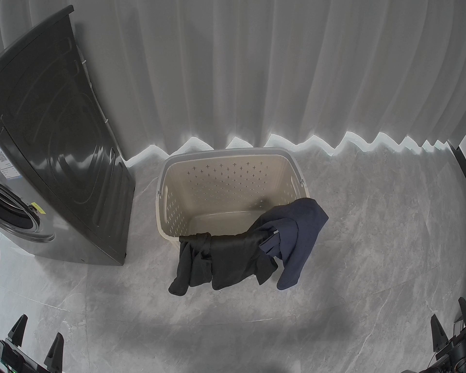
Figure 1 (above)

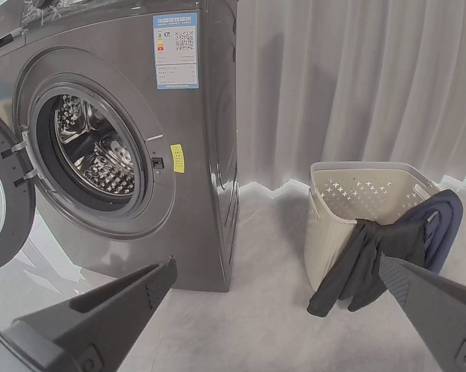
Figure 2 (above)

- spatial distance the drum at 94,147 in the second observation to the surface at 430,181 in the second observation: 1.14 m
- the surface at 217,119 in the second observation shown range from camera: 0.41 m
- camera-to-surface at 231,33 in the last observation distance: 0.47 m
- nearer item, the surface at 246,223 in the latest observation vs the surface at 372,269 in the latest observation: The surface at 372,269 in the latest observation
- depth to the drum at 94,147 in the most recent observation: 0.73 m
